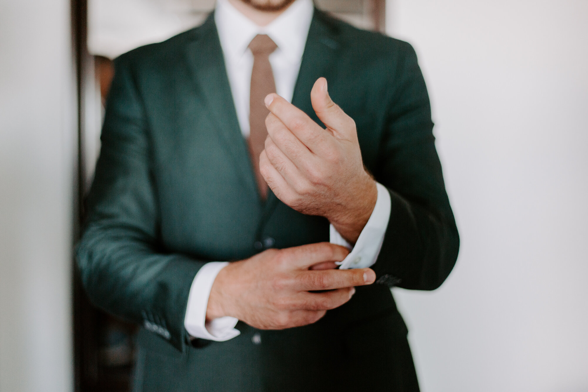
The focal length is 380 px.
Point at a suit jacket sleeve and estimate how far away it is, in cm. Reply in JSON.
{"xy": [131, 225], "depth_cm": 56.1}
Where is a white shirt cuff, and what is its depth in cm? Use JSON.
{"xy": [367, 235], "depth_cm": 45.4}
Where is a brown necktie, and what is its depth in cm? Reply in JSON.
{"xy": [257, 101], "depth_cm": 54.9}
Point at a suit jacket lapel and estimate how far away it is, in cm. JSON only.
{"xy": [219, 96], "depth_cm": 54.6}
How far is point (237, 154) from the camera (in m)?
0.530
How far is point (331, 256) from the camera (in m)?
0.449
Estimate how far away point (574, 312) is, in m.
0.646
